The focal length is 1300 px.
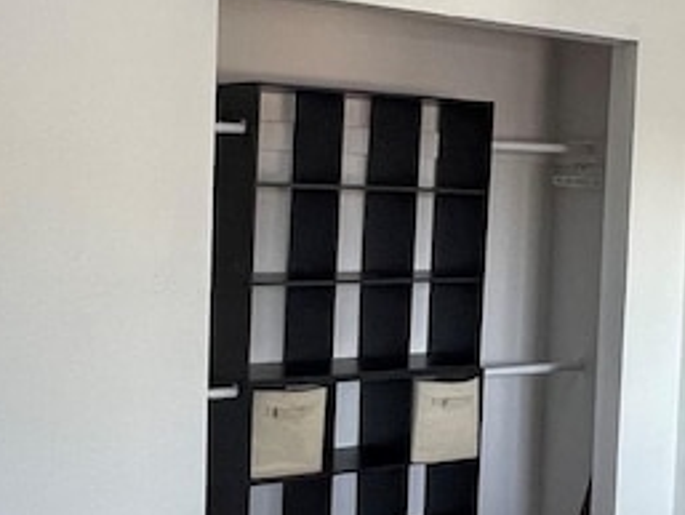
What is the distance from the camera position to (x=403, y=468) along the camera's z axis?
4313 millimetres

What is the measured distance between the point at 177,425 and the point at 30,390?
1.32ft

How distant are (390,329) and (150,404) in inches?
50.2

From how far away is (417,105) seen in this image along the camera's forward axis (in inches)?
167

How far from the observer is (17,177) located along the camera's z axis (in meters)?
3.03

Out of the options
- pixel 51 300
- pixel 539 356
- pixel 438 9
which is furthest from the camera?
pixel 539 356

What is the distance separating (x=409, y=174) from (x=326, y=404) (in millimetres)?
799

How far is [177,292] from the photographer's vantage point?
3.29 m

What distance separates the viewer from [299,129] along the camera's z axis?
401cm

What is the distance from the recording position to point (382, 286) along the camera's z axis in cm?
433

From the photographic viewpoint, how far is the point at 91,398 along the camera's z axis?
3178 mm

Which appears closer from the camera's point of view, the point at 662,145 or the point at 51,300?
the point at 51,300

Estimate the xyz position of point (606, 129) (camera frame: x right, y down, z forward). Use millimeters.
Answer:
(947, -459, 4627)

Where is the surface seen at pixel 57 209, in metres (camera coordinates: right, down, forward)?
(-0.66, -0.11, 3.09)

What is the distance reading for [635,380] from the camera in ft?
13.9

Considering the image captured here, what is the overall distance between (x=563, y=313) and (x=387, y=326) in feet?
2.80

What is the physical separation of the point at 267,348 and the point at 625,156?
1.31 m

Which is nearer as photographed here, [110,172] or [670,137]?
[110,172]

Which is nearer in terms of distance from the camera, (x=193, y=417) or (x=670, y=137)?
(x=193, y=417)

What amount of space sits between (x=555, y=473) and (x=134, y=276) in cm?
228

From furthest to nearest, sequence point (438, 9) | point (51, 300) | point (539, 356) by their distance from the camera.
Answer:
point (539, 356) → point (438, 9) → point (51, 300)

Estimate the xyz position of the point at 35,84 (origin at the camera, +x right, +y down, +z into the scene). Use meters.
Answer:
(-0.70, -0.40, 3.04)

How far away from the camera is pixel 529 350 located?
4.89m
